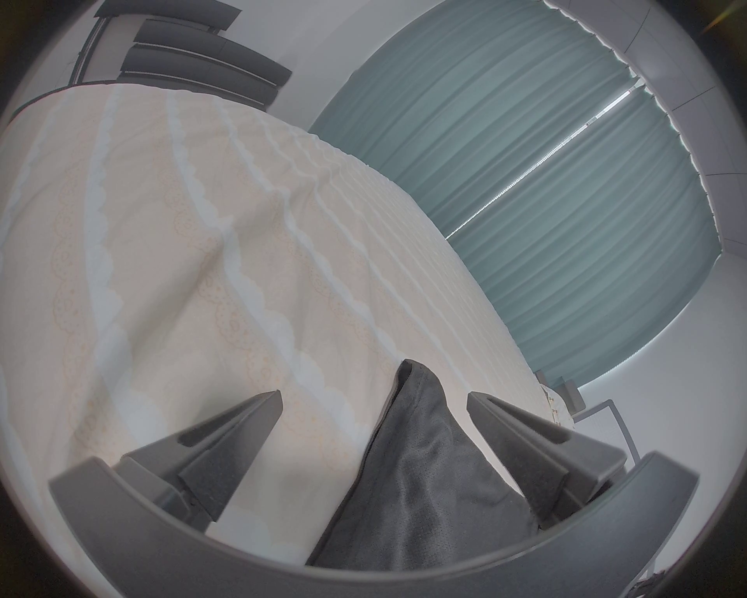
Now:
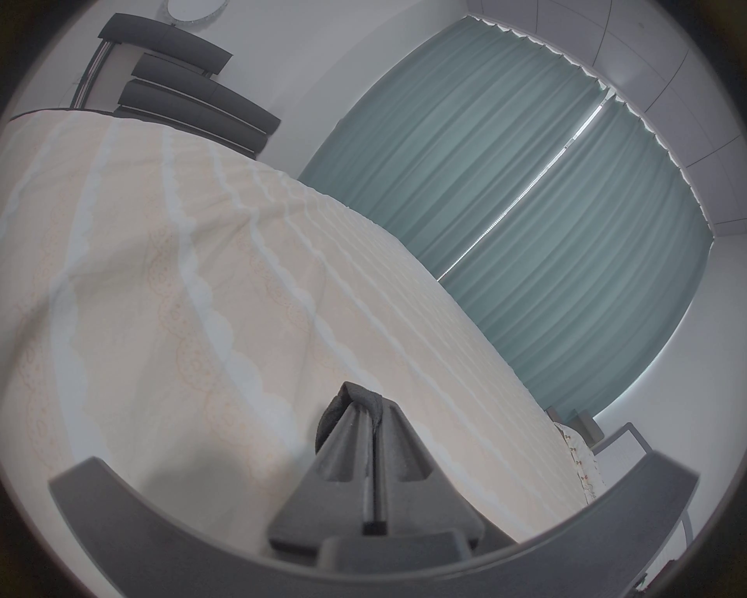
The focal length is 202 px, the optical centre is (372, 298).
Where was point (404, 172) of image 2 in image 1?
[420, 129]
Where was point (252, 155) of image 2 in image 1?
[263, 108]
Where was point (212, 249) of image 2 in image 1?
[300, 210]
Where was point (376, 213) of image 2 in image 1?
[389, 168]
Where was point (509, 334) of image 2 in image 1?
[508, 297]
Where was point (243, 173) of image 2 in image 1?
[288, 139]
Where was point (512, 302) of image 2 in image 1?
[515, 267]
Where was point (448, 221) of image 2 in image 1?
[460, 182]
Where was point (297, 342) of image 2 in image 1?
[363, 275]
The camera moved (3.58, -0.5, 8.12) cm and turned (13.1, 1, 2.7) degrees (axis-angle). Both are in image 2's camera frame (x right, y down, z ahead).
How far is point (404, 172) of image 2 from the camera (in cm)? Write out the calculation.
In image 1: (420, 129)
Lens distortion: too large to triangulate
Estimated depth ≈ 136.7 cm
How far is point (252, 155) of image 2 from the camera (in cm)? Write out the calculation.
In image 1: (263, 108)
Lens distortion: too large to triangulate
Estimated depth ≈ 128.5 cm
